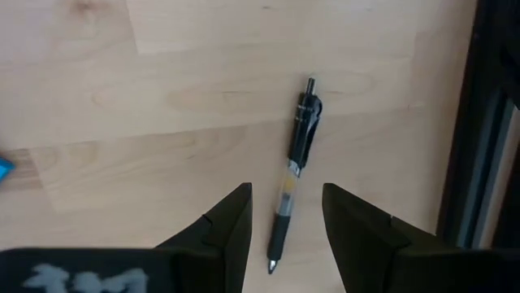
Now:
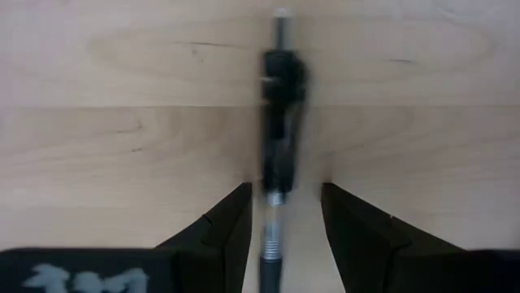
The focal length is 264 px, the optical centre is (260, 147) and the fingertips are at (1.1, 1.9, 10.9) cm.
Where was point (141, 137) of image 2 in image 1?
[193, 149]
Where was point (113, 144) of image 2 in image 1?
[175, 155]
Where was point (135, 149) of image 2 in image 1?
[190, 156]
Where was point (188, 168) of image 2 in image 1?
[223, 165]
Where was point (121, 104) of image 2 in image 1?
[182, 130]
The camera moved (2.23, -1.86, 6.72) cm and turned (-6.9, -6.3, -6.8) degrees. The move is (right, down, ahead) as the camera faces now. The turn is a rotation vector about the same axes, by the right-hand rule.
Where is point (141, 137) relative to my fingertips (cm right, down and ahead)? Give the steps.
Match in image 1: (193, 149)
Lens distortion: small
With the camera's turn undone = (193, 149) rotated by (6.9, 6.3, 6.8) degrees = (225, 111)
Parallax in x = 225 - 141 = 84 px
Pixels from centre = 225 - 260 = -35 px
Depth = (focal length · move right - pixels from centre · move ahead) / parallax = (264 · 2.23 - (-35) · 6.72) / 84 = (588.72 - (-235.2)) / 84 = 823.92 / 84 = 9.8 cm
Right of the camera = (x - centre x) · depth / focal length = (141 - 260) · 9.8 / 264 = -4.4 cm
Down from the camera = (y - centre y) · depth / focal length = (137 - 147) · 9.8 / 264 = -0.4 cm
Offset = (right, down, depth) - fingertips = (-4.4, -0.4, 9.8) - (1.1, 1.9, 10.9) = (-5.5, -2.3, -1.1) cm
If I closed now, would that point be between the fingertips? no
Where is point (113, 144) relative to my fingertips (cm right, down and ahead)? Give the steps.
Match in image 1: (175, 155)
Lens distortion: small
With the camera's turn undone = (175, 155) rotated by (6.9, 6.3, 6.8) degrees = (207, 115)
Parallax in x = 207 - 113 = 94 px
Pixels from centre = 207 - 260 = -53 px
Depth = (focal length · move right - pixels from centre · move ahead) / parallax = (264 · 2.23 - (-53) · 6.72) / 94 = (588.72 - (-356.16)) / 94 = 944.88 / 94 = 10.1 cm
Right of the camera = (x - centre x) · depth / focal length = (113 - 260) · 10.1 / 264 = -5.6 cm
Down from the camera = (y - centre y) · depth / focal length = (144 - 147) · 10.1 / 264 = -0.1 cm
Offset = (right, down, depth) - fingertips = (-5.6, -0.1, 10.1) - (1.1, 1.9, 10.9) = (-6.7, -2.0, -0.8) cm
If I closed now, would that point be between the fingertips? no
